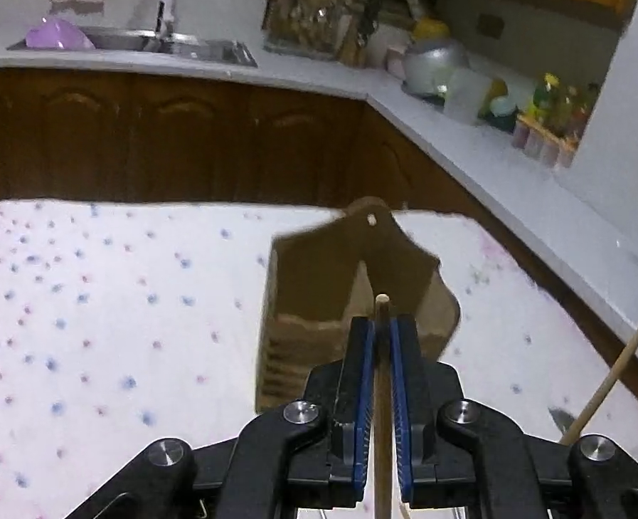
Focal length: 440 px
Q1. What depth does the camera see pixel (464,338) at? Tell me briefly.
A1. 50.2 cm from the camera.

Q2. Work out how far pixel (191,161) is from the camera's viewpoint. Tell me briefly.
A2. Maybe 127.6 cm.

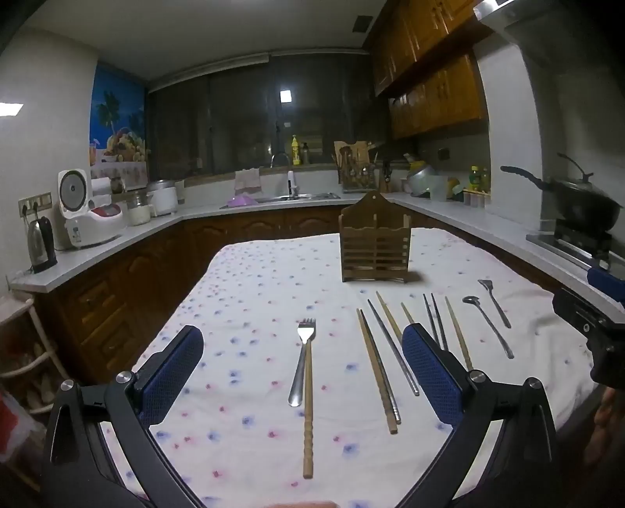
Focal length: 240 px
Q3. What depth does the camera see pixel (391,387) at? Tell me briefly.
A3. 22.9 cm from the camera.

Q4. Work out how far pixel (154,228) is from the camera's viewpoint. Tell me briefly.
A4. Maybe 116.3 cm.

